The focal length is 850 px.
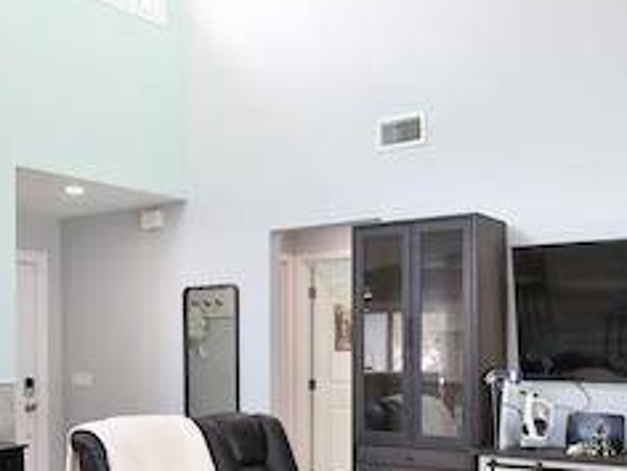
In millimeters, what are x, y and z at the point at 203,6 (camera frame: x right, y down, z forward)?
(-795, -1633, 6627)

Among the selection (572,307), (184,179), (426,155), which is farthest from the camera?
(184,179)

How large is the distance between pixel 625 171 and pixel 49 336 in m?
4.84

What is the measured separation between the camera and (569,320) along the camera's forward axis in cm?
443

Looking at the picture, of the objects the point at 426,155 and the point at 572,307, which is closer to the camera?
the point at 572,307

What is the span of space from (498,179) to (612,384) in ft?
4.47

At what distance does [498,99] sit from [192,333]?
2825 millimetres

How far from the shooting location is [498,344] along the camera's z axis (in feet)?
15.4

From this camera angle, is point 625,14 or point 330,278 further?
point 330,278

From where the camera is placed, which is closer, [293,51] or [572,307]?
[572,307]

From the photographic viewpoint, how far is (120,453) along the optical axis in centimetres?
371

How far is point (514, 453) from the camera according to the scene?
4.19 metres

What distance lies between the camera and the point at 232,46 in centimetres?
641

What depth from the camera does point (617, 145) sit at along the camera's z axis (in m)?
4.58

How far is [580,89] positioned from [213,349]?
10.2 ft

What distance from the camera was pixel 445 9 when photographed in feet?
17.5

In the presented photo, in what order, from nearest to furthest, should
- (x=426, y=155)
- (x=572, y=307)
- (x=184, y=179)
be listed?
(x=572, y=307)
(x=426, y=155)
(x=184, y=179)

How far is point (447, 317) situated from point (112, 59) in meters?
3.03

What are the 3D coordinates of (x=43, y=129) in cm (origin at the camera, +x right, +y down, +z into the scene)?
(-170, -64, 563)

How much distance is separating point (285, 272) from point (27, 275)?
7.93 ft

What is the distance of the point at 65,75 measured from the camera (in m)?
5.79

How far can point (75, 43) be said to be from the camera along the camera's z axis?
19.3 ft

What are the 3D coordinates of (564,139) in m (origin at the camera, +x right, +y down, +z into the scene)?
(1.40, -0.51, 4.77)
